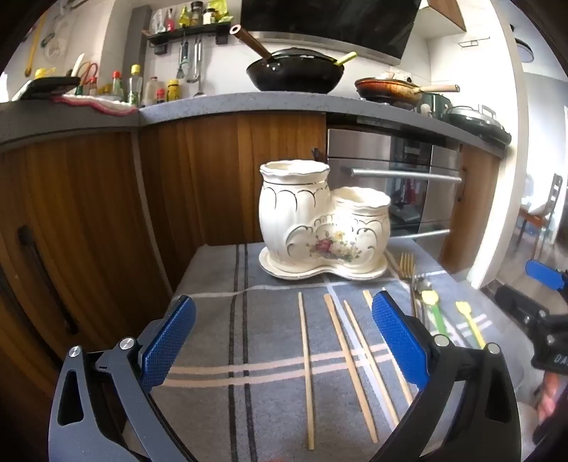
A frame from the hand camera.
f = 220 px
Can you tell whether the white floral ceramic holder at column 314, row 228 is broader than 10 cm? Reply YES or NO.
YES
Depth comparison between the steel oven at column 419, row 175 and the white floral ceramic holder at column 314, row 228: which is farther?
The steel oven
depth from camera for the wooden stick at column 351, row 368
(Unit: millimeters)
176 mm
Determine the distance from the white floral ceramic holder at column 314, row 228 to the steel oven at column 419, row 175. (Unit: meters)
0.511 m
